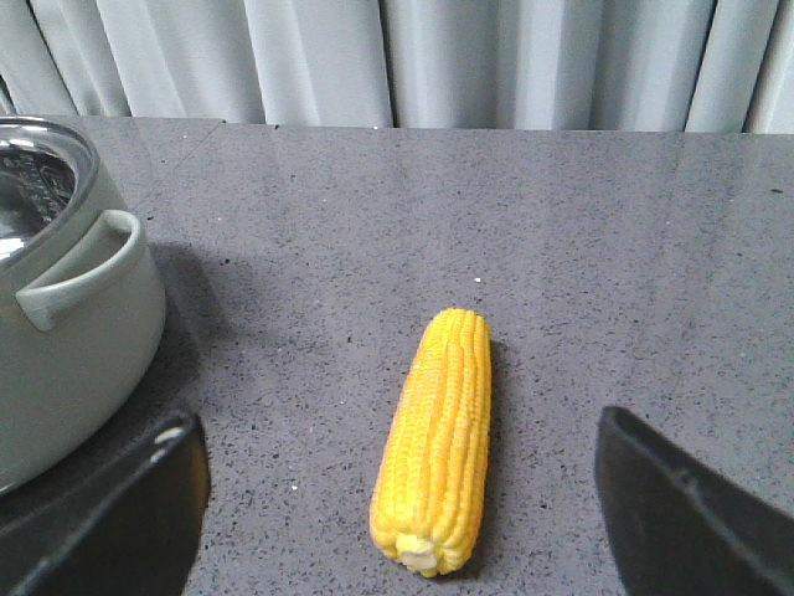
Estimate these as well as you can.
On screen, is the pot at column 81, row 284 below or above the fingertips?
above

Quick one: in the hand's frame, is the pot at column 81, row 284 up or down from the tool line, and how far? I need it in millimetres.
30 millimeters down

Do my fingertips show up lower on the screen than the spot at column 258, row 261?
yes

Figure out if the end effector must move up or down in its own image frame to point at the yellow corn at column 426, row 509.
down

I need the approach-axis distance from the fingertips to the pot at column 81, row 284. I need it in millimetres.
about 172 millimeters

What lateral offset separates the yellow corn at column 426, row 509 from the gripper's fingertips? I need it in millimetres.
12 millimeters to the right

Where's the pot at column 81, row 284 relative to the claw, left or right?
left

